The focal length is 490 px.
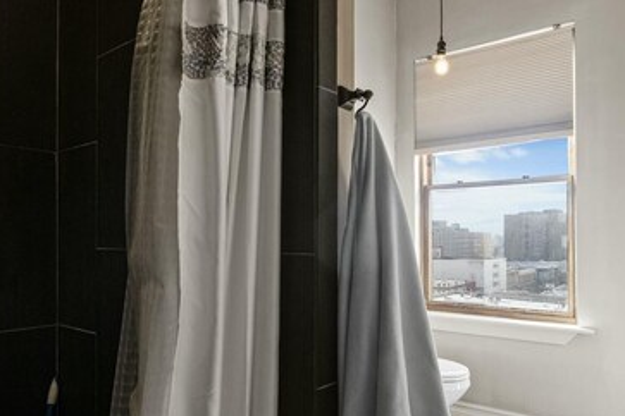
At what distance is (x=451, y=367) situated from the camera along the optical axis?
2242mm

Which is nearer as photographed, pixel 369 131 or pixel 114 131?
pixel 369 131

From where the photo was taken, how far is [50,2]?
1549mm

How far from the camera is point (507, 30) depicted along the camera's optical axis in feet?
9.71

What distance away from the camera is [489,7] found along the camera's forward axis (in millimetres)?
3040

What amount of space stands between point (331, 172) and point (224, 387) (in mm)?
453

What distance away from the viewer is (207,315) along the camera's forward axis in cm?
87

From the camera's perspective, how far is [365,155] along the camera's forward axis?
1.01m

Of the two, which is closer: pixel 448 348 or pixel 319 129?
pixel 319 129

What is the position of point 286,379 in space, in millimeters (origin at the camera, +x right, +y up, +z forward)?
(-49, -339, 950)

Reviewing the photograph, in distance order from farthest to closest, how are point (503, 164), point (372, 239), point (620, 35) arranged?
1. point (503, 164)
2. point (620, 35)
3. point (372, 239)

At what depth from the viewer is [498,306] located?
298cm

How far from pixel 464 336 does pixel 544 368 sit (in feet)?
1.67

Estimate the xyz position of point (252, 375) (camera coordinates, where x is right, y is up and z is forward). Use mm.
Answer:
(-111, -315, 905)

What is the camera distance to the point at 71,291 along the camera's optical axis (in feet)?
4.62

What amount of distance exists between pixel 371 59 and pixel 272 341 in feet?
8.63

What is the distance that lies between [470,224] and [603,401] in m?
1.27

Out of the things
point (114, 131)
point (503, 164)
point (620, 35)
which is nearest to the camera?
point (114, 131)

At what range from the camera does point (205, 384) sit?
2.80ft

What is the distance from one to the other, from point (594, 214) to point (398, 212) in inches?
82.2

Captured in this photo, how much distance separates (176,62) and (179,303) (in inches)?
16.7

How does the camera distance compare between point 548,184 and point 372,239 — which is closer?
point 372,239

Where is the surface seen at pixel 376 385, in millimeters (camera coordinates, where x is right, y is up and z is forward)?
(123, -342, 911)
